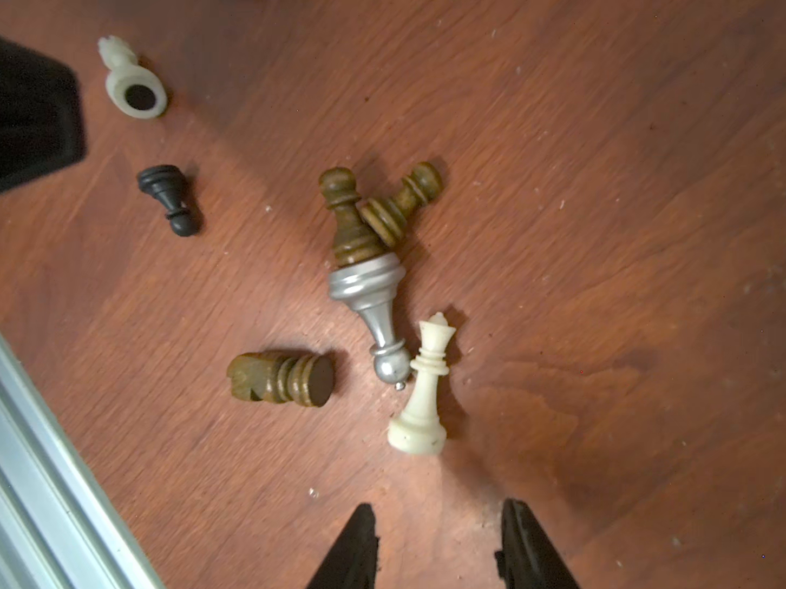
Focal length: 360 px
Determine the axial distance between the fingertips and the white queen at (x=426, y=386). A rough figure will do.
Around 0.03 meters
